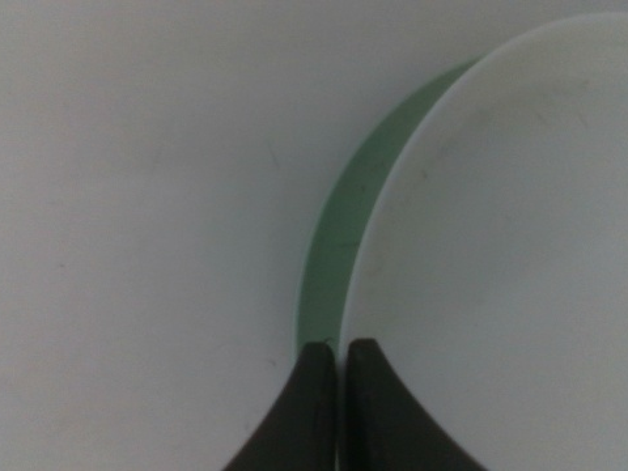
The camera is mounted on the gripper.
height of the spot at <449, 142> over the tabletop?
1.2 inches
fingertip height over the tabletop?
2.8 inches
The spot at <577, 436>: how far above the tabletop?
0.8 inches
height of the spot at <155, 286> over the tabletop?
0.0 inches
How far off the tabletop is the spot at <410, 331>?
0.9 inches
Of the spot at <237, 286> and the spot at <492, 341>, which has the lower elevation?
The spot at <237, 286>
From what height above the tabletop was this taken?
7.4 inches
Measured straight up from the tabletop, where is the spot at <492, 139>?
1.2 inches
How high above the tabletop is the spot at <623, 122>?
1.4 inches
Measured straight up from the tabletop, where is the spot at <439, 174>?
1.1 inches
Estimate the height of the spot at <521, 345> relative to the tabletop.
0.9 inches
